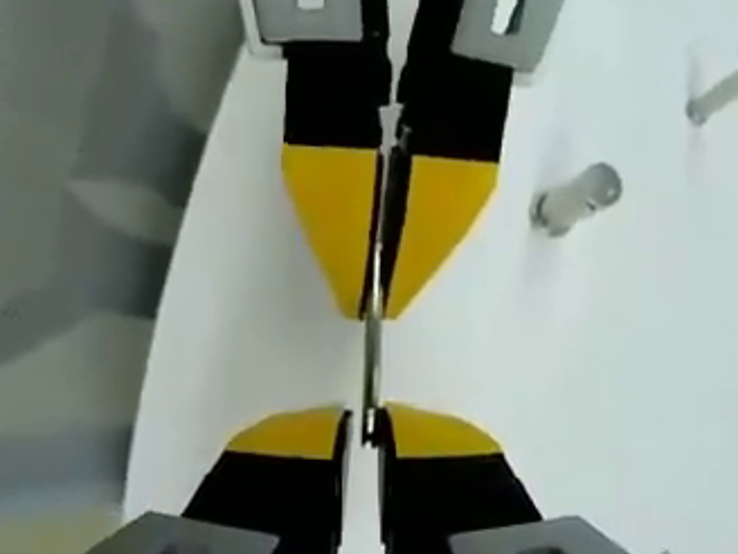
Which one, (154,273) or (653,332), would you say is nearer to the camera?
(653,332)

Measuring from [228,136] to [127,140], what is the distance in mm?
59

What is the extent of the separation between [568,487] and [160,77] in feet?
1.092

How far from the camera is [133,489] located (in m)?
0.233

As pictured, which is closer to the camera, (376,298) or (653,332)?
(376,298)

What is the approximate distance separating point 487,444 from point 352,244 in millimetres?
53

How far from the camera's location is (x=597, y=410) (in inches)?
9.37

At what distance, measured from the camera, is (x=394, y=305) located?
0.397 feet

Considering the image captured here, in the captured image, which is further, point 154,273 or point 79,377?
point 154,273

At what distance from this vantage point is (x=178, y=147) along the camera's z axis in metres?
0.274

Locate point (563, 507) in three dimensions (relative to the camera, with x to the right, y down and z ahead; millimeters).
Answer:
(110, 135, 234)

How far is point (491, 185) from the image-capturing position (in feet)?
0.347

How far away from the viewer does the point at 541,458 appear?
236mm

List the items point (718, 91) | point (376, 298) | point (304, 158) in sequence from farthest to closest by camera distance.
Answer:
1. point (718, 91)
2. point (376, 298)
3. point (304, 158)

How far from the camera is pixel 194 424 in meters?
0.237

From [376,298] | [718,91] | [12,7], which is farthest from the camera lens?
[718,91]

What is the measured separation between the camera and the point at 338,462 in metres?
0.086

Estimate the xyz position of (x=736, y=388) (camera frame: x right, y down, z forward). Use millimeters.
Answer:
(239, 84, 238)

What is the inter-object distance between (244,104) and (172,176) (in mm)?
69

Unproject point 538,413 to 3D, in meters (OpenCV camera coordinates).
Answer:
(0.090, 0.075, 0.238)

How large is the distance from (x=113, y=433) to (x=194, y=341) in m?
0.091

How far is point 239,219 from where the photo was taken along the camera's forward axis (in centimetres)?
24.4

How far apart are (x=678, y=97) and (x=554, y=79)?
9.5 cm
